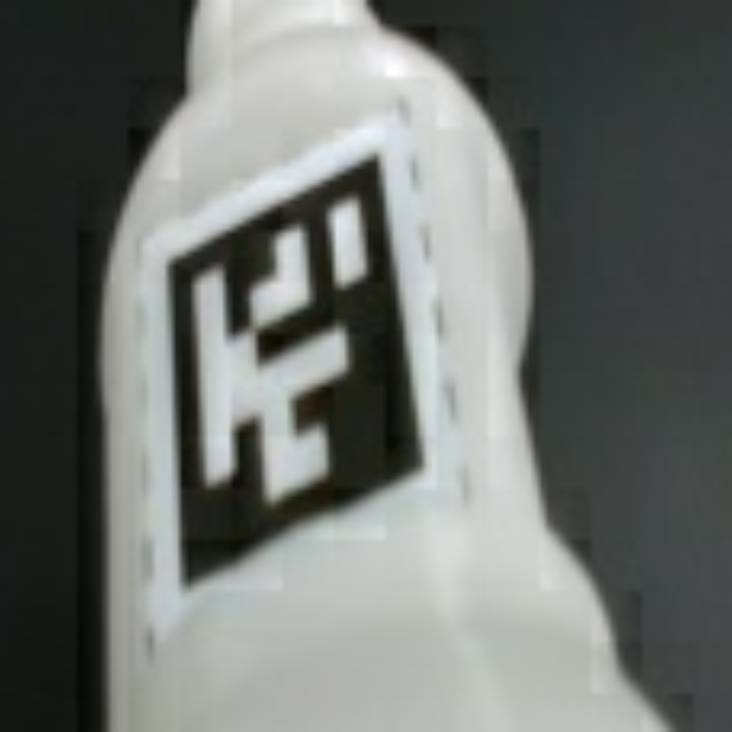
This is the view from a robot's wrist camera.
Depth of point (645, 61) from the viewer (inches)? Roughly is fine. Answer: Approximately 9 inches.
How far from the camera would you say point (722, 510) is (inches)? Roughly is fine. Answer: Approximately 8 inches.
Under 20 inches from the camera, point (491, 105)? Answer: Yes.
